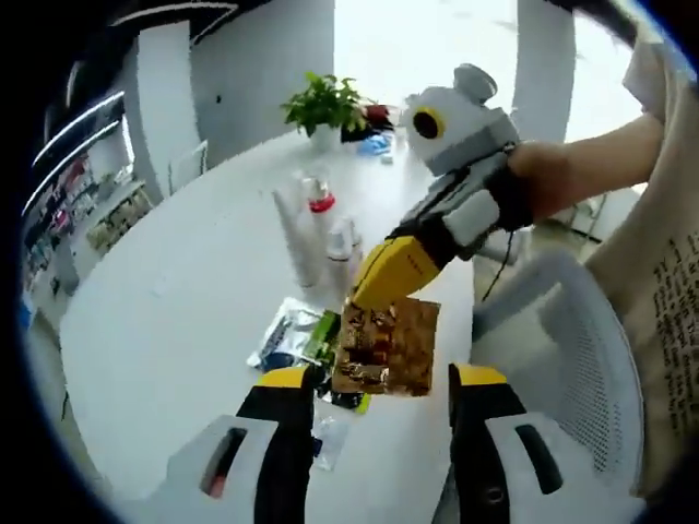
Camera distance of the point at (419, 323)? 14.1 cm
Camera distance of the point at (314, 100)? 75.6 cm
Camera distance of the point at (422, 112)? 13.5 cm
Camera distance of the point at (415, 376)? 13.2 cm
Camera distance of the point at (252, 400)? 6.9 cm
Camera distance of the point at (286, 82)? 174.6 cm
